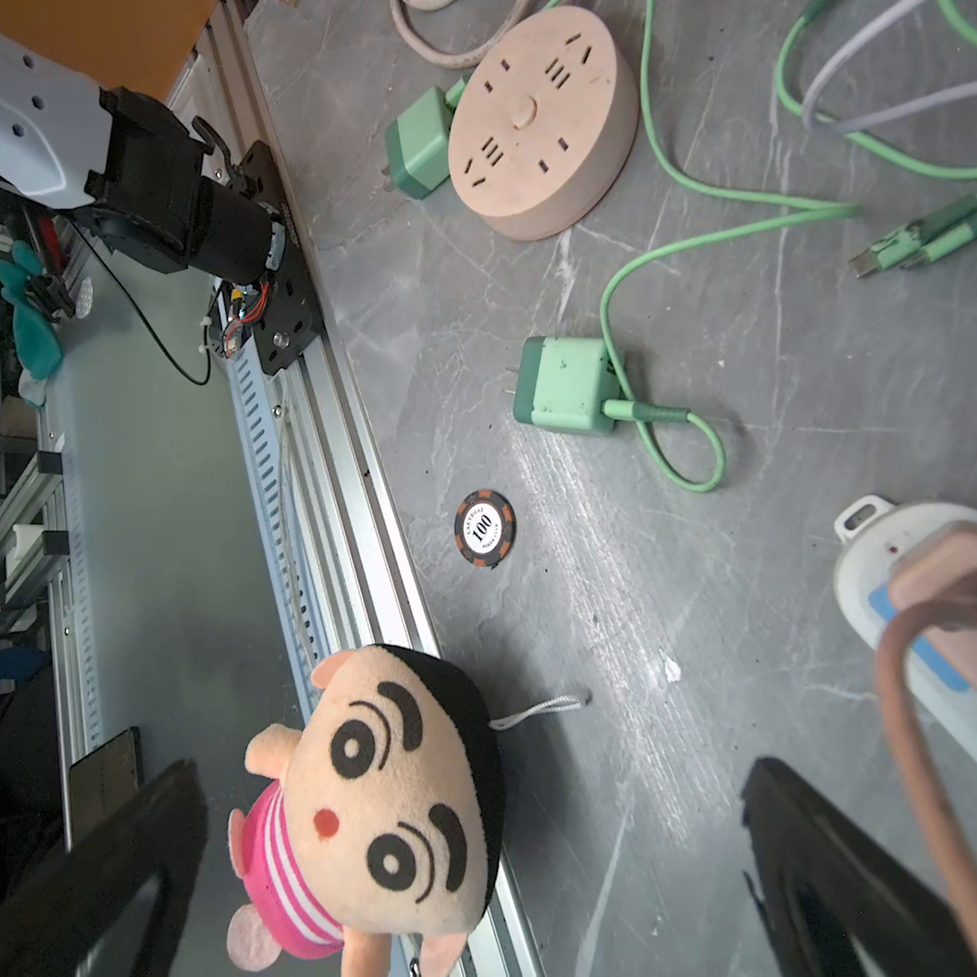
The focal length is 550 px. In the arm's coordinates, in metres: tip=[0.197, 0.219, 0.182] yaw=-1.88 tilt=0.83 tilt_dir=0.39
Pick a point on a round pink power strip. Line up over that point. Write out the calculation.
Round pink power strip: pixel (543, 130)
Where the gripper would land: (709, 654)
Offset right in the picture ≈ -0.060 m
Offset up in the picture ≈ 0.235 m
Picture right, in the arm's axes = (cos(yaw), sin(yaw)) = (cos(-1.88), sin(-1.88)) = (-0.304, -0.953)
Picture up, in the arm's axes = (-sin(yaw), cos(yaw)) = (0.953, -0.304)
Move = offset right × picture right + offset up × picture up = -0.060 × (-0.304, -0.953) + 0.235 × (0.953, -0.304) = (0.242, -0.014) m
Target = tip + move = (0.197, 0.219) + (0.242, -0.014) = (0.439, 0.205) m
Length of the move = √(0.242² + (-0.014)²) = 0.242 m
Lined up before moving (within 0.02 m)? 0.242 ≥ 0.02, so no
